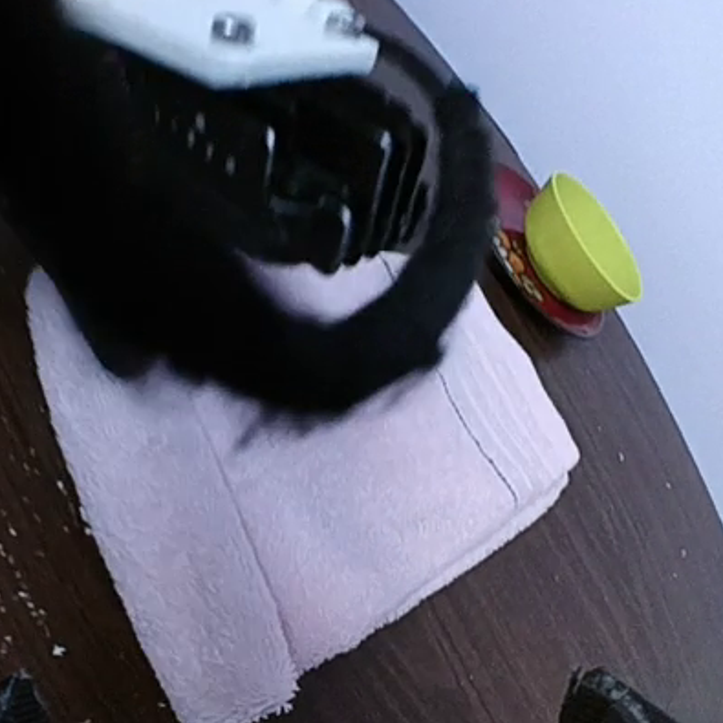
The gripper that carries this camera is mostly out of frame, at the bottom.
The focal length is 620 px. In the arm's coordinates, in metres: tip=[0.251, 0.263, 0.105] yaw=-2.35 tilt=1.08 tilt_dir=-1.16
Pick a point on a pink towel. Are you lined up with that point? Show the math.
Pink towel: pixel (258, 555)
Going straight down, the gripper lands at: (119, 715)
Offset right in the image ~ 0.036 m
Offset up in the image ~ 0.054 m
Image right, in the arm's axes = (cos(yaw), sin(yaw)) = (cos(-2.35), sin(-2.35)) = (-0.703, -0.711)
Image up, in the arm's axes = (-sin(yaw), cos(yaw)) = (0.711, -0.703)
Move = offset right * image right + offset up * image up = 0.036 * (-0.703, -0.711) + 0.054 * (0.711, -0.703) = (0.013, -0.064) m
Target = tip + move = (0.251, 0.263) + (0.013, -0.064) = (0.264, 0.199) m
Length of the move = sqrt(0.013**2 + (-0.064)**2) = 0.065 m
Lined up (within 0.02 m)? 0.065 >= 0.02, so no
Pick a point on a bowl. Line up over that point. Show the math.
Bowl: pixel (584, 260)
Going straight down, the gripper lands at: (119, 715)
Offset right in the image ~ 0.253 m
Offset up in the image ~ 0.266 m
Image right, in the arm's axes = (cos(yaw), sin(yaw)) = (cos(-2.35), sin(-2.35)) = (-0.703, -0.711)
Image up, in the arm's axes = (-sin(yaw), cos(yaw)) = (0.711, -0.703)
Move = offset right * image right + offset up * image up = 0.253 * (-0.703, -0.711) + 0.266 * (0.711, -0.703) = (0.011, -0.367) m
Target = tip + move = (0.251, 0.263) + (0.011, -0.367) = (0.262, -0.104) m
Length of the move = sqrt(0.011**2 + (-0.367)**2) = 0.367 m
Lined up before moving (within 0.02 m)? 0.367 >= 0.02, so no
